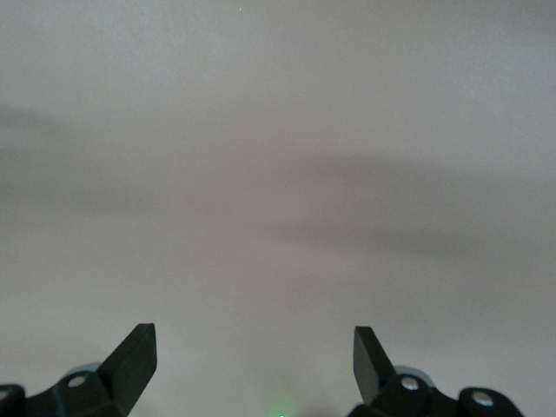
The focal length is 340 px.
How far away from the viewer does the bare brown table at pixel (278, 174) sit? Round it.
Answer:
Around 48 centimetres
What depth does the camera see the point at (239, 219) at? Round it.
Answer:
Around 51 centimetres
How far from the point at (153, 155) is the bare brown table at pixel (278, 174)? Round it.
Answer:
Around 18 centimetres
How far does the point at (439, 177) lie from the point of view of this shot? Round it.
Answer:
Around 48 centimetres
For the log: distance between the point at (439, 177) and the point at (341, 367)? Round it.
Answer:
Around 37 centimetres
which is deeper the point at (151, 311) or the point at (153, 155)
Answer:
The point at (151, 311)
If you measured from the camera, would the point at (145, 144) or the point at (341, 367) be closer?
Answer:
The point at (145, 144)
